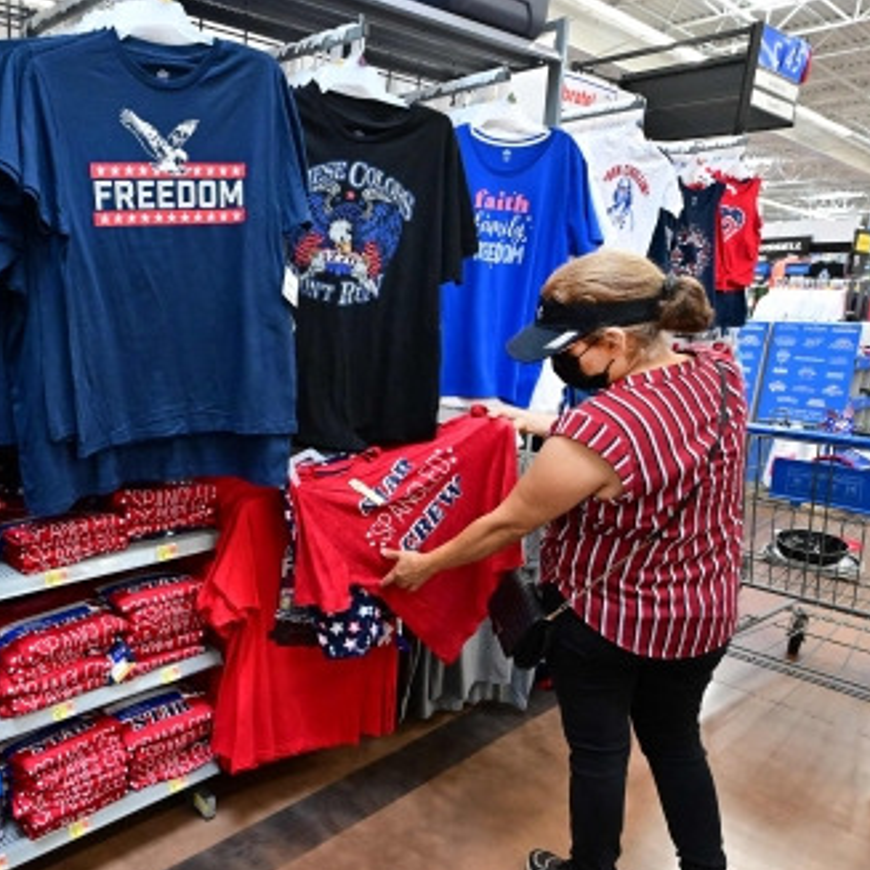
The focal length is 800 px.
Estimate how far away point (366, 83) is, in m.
2.30
